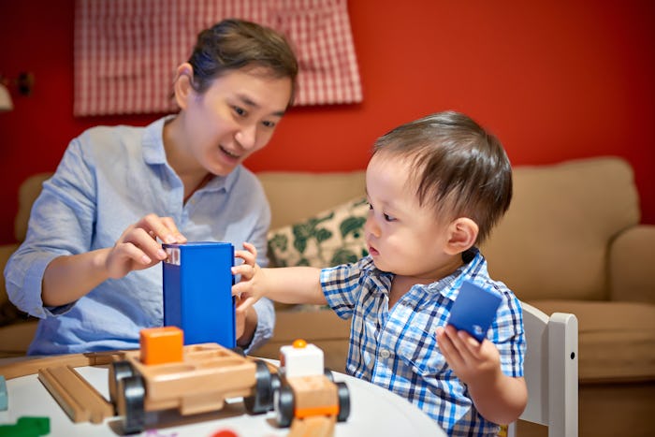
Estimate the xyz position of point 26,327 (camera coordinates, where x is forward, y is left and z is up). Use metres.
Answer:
(2.02, 0.94, -0.34)

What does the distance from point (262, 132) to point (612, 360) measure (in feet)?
3.94

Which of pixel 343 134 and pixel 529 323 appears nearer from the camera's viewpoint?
pixel 529 323

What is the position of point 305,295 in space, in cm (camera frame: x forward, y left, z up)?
(118, 4, -14)

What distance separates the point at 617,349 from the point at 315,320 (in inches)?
34.9

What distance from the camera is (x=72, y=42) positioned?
2.84 m

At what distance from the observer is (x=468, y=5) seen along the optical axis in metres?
2.84

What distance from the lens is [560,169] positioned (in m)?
2.57

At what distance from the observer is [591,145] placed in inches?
114

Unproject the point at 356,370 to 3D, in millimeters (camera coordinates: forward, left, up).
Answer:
(1069, -49, -251)

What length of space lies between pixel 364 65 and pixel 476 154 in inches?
77.4

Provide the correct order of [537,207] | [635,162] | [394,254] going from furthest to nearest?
1. [635,162]
2. [537,207]
3. [394,254]

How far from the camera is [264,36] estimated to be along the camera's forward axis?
148cm

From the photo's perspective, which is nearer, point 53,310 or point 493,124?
point 53,310

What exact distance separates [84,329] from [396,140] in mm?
740

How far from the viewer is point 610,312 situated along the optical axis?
204 centimetres

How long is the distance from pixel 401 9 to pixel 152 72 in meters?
1.12

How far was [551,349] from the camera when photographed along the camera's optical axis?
987mm

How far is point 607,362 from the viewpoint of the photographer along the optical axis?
1.85 metres

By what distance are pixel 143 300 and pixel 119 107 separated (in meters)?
1.67

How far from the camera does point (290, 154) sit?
9.40 feet

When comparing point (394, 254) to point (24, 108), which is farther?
point (24, 108)

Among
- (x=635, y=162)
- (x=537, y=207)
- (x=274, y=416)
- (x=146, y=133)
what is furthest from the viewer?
(x=635, y=162)
